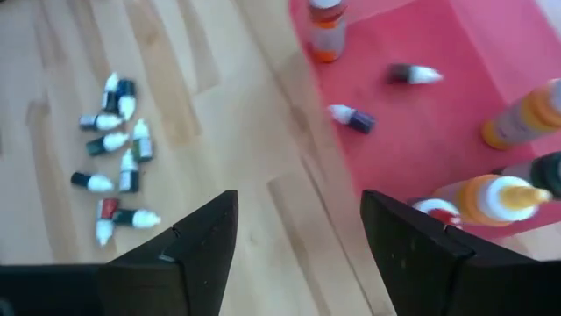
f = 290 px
* **the orange-bodied white-capped bottle at (x=529, y=121) distance from fingertips:** 211 millimeters
